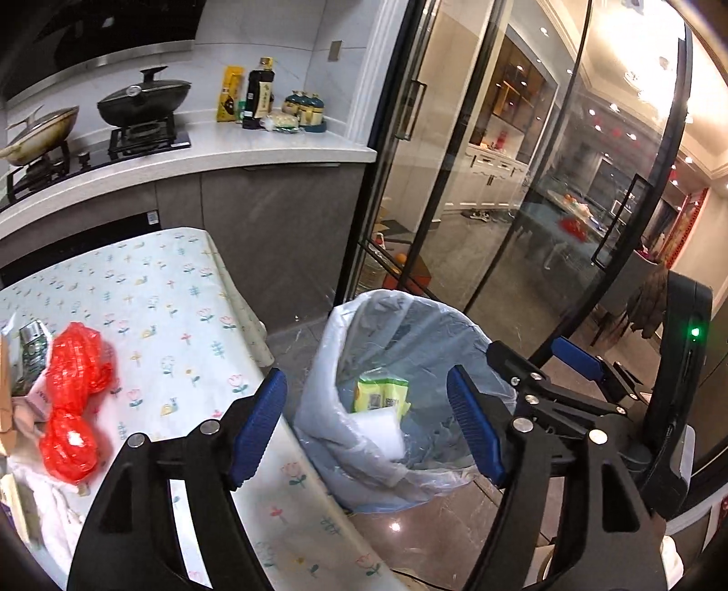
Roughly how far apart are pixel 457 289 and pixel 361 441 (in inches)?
25.37

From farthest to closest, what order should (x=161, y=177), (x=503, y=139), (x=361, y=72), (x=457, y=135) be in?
(x=361, y=72)
(x=457, y=135)
(x=503, y=139)
(x=161, y=177)

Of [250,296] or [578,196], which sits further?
[250,296]

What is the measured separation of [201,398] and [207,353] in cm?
5.2

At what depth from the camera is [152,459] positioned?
0.183 ft

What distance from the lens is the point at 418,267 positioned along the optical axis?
88.4 centimetres

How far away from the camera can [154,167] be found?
0.45 metres

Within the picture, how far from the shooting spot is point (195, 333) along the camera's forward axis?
0.850ft

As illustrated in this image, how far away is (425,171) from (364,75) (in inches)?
15.23

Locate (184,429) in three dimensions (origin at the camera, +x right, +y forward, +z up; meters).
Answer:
(-0.155, 0.183, -0.116)

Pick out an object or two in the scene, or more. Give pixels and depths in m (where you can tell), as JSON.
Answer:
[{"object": "white foam block", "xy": [380, 430], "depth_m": 0.325}, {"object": "yellow-green package", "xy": [382, 393], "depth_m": 0.444}, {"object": "kitchen counter", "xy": [205, 155], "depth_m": 0.514}, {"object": "red plastic bag", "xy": [75, 396]}, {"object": "clear bag", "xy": [410, 346]}, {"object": "flowered tablecloth", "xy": [159, 318], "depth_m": 0.257}]

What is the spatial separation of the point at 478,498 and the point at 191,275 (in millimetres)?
1147

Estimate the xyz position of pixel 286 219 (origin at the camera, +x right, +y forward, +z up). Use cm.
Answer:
(-23.6, 79.6, 22.6)

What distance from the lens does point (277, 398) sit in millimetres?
103

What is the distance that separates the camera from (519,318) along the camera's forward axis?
63.0 centimetres

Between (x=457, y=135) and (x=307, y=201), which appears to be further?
(x=307, y=201)

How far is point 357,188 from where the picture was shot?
34.55 inches

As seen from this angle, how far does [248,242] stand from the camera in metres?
0.76
